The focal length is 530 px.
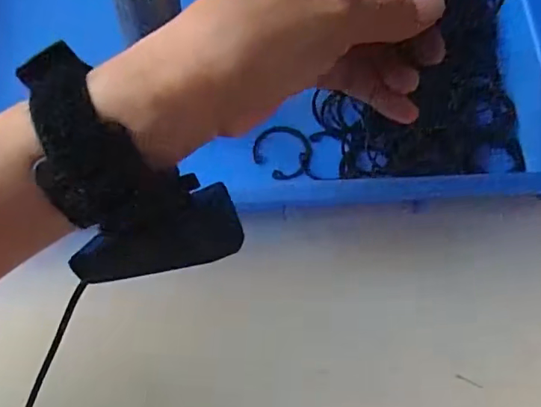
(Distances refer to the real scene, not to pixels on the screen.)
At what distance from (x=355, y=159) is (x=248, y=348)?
0.132 m

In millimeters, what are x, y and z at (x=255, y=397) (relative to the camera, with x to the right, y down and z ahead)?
(-9, 110, 300)

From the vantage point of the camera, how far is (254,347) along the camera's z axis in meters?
0.309

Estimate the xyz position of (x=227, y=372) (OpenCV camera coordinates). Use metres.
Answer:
(-0.025, 0.097, 0.302)

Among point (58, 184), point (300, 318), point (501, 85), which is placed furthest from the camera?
point (501, 85)

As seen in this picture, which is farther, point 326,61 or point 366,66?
point 366,66

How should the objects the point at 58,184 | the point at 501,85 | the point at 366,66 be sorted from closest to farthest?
the point at 58,184, the point at 366,66, the point at 501,85

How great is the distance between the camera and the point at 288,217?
32.6 centimetres

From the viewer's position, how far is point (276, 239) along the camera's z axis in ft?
1.063

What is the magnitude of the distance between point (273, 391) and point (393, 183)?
145 millimetres

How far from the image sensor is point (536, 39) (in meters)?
0.326

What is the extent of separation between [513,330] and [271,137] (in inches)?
7.42

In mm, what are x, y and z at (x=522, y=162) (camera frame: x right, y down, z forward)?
(161, -26, 338)

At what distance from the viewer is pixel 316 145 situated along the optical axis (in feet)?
1.100

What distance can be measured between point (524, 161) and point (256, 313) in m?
0.196

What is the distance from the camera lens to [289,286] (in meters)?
0.320

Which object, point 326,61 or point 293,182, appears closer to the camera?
point 326,61

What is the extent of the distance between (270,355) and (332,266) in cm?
6.4

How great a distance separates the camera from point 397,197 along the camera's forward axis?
1.086 feet

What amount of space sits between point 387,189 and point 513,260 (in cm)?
9.0

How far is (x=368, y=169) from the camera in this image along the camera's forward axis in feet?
1.079

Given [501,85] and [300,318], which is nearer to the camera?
[300,318]

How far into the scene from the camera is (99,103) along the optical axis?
17.3 centimetres
